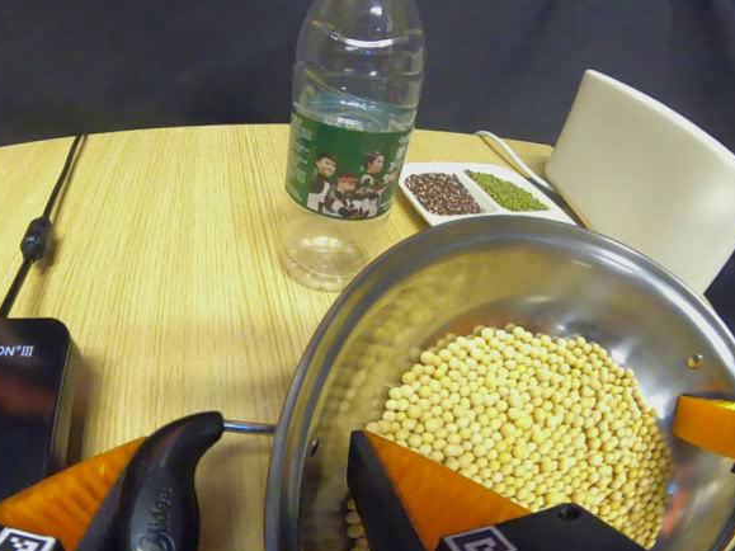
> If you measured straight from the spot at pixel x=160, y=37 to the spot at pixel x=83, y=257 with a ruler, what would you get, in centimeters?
28.7 cm
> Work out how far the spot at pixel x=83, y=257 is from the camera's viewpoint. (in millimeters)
225 mm
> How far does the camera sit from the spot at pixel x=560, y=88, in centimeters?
45.6 cm
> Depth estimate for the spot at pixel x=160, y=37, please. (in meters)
0.314 m
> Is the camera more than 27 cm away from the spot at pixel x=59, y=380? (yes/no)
no
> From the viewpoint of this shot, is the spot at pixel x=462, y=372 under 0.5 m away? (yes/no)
yes
